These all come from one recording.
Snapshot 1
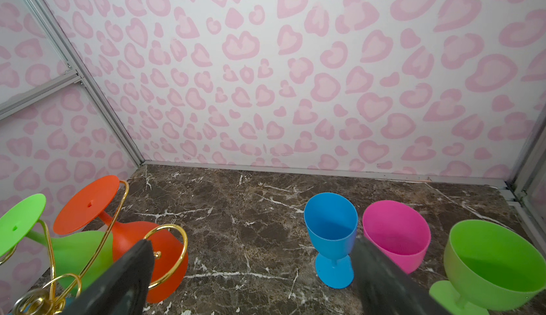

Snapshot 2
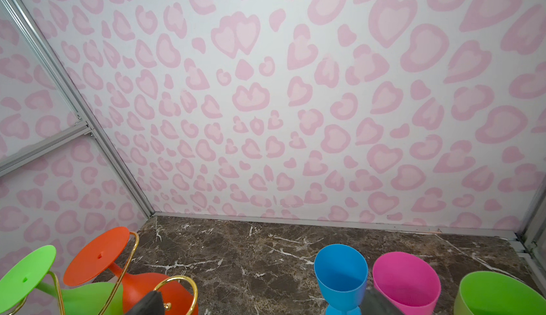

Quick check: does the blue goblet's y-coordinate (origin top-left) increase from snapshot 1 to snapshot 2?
yes

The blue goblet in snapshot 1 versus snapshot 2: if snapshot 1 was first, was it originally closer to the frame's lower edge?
no

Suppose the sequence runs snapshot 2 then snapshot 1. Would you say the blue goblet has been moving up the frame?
yes

